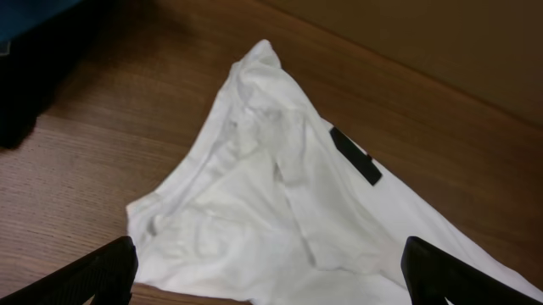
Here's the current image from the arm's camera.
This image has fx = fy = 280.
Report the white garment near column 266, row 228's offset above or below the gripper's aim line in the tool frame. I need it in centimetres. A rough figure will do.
Move the gripper 11 cm down.
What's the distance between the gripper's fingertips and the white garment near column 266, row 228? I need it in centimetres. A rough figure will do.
About 17 cm straight-line.
